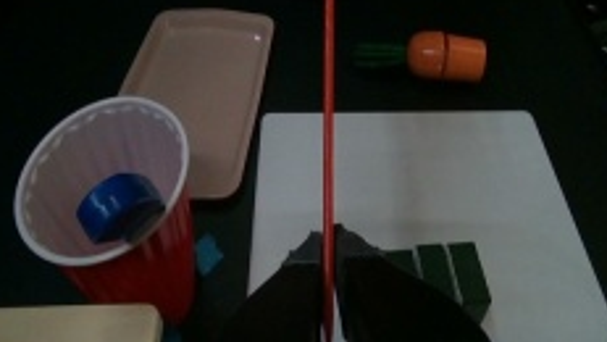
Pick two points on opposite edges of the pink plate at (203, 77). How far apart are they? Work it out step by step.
Physical size: about 13.9 cm
Edges: (123, 83), (257, 113)
Size in the image = sqrt((257 - 123)^2 + (113 - 83)^2) = 137 px
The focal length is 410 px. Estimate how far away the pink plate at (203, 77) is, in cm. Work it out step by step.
Distance from the camera = focal length * physical size / size in the image = 410 * 13.9 / 137 = 41.6 cm
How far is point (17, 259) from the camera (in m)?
0.312
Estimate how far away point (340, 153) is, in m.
0.358
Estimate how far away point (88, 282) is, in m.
0.229
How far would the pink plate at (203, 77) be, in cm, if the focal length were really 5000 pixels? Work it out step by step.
Distance from the camera = focal length * physical size / size in the image = 5000 * 13.9 / 137 = 507.3 cm
